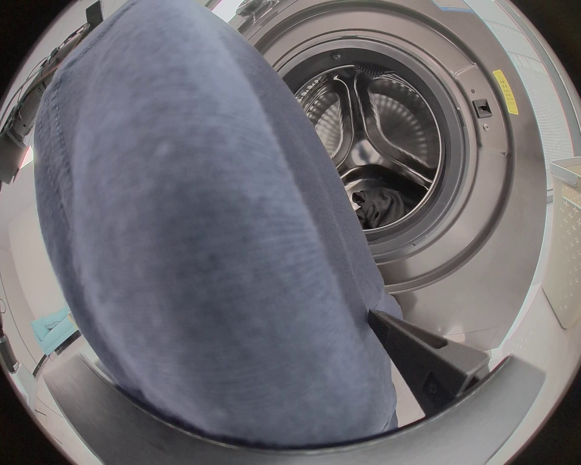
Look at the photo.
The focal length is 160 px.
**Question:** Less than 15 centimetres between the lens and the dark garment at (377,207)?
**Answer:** No

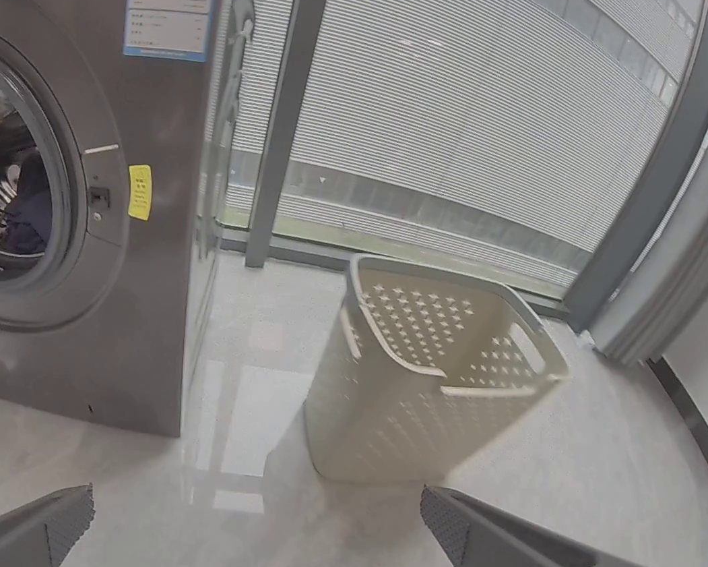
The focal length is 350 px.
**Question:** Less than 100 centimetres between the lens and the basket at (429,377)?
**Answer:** Yes

